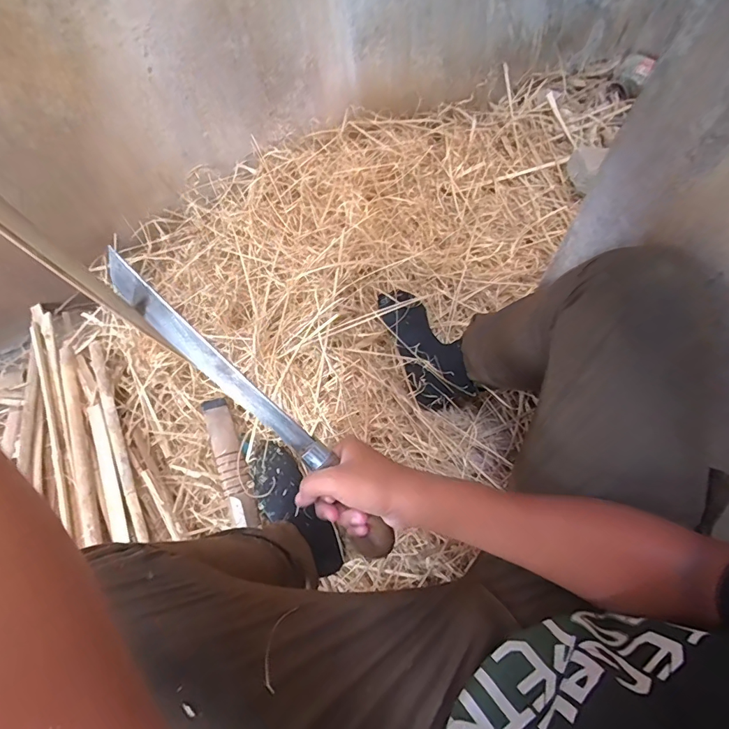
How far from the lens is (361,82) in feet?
2.837

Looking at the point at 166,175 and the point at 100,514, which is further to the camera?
the point at 166,175

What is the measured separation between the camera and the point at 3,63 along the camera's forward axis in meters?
0.577

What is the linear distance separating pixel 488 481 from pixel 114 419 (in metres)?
0.669

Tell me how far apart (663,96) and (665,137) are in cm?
3.6

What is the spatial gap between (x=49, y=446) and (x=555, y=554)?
819 mm

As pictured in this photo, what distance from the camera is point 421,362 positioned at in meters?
0.718

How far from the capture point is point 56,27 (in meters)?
0.582

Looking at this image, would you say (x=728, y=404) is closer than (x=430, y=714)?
No

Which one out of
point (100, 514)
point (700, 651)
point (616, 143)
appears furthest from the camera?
point (100, 514)

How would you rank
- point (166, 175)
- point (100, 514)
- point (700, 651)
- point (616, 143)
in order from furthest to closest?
point (166, 175), point (100, 514), point (616, 143), point (700, 651)

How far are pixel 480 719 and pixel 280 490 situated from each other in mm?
463

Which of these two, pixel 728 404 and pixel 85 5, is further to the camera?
pixel 85 5

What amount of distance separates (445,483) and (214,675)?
0.737ft

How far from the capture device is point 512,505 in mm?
364

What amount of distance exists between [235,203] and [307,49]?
1.012ft

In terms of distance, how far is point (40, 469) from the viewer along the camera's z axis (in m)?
0.733

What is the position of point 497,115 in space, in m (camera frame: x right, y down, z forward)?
(0.334, -0.626, 1.070)

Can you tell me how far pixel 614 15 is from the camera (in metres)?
1.024

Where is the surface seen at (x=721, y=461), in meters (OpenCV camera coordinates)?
(0.411, 0.111, 0.490)

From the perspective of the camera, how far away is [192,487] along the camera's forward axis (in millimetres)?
751

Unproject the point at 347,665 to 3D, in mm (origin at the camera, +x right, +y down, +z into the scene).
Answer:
(-14, 242, 342)

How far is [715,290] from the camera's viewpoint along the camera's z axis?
41.4cm
